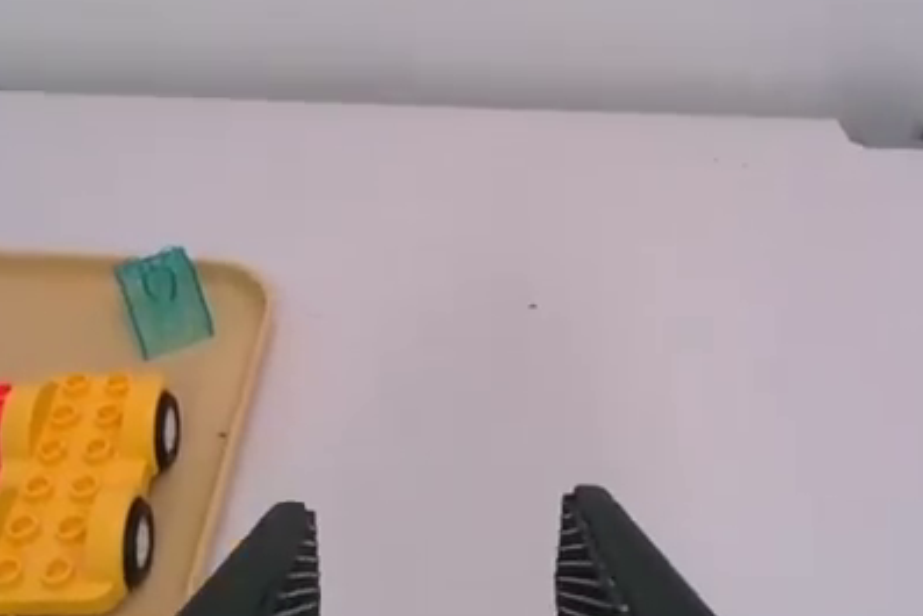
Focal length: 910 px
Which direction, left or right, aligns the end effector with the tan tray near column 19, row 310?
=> Left.
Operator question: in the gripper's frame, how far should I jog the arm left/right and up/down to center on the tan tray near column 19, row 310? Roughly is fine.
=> 19 cm to the left, then 15 cm down.
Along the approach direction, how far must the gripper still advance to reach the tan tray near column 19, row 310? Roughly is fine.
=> About 28 cm.
